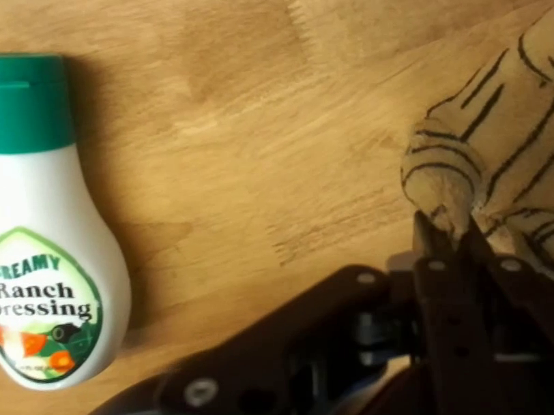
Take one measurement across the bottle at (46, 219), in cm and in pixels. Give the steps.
Real span ≈ 14.7 cm
Edge pixels: (37, 54), (57, 388)
Span in the image = √((57 - 37)² + (388 - 54)²) = 335 px
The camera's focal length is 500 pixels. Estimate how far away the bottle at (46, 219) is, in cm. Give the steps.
Depth = focal length · real span / span in the image = 500 · 14.7 / 335 = 21.9 cm
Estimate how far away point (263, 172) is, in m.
0.234
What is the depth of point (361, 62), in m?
0.215
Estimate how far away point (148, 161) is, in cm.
23.6
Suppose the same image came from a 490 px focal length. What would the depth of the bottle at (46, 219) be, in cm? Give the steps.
Depth = focal length · real span / span in the image = 490 · 14.7 / 335 = 21.5 cm
